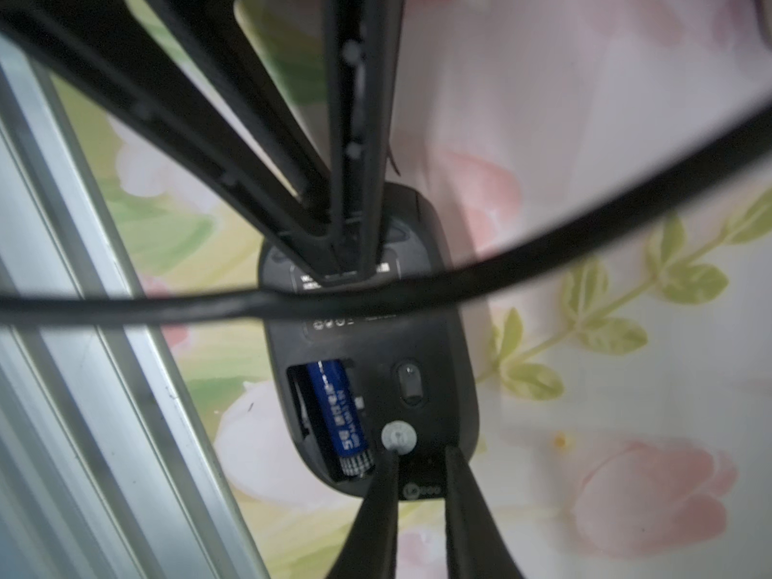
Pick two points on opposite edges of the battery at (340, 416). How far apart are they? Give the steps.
True size ~ 3.7 cm
Edges: (323, 361), (360, 475)
Apparent size = sqrt((360 - 323)**2 + (475 - 361)**2) = 120 px
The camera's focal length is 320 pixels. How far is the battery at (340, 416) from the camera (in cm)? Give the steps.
Depth = focal length * true size / apparent size = 320 * 3.7 / 120 = 9.9 cm
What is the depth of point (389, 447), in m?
0.096
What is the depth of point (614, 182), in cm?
11.2
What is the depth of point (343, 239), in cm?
7.5
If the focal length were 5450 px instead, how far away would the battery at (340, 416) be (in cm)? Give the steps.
Depth = focal length * true size / apparent size = 5450 * 3.7 / 120 = 168.0 cm
